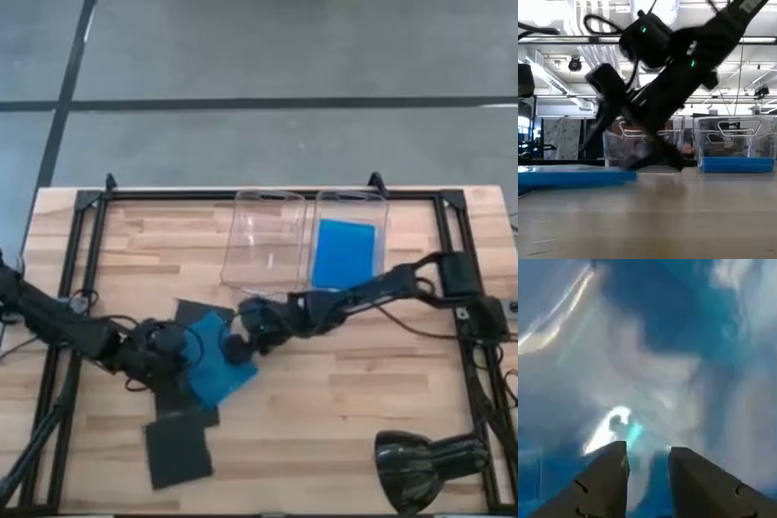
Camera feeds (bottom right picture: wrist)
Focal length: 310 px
The difference in camera distance, point <747, 398> minus point <637, 496>, is 2.0 cm.
As the crow flies, point <747, 398> to point <637, 496> is 5.7 cm.
The distance of point <557, 435> from point <740, 336> is about 8.2 cm.
The depth of point <726, 487> is 7.2 cm.
The segment joining point <652, 419> and point <738, 306> has a length of 6.2 cm.
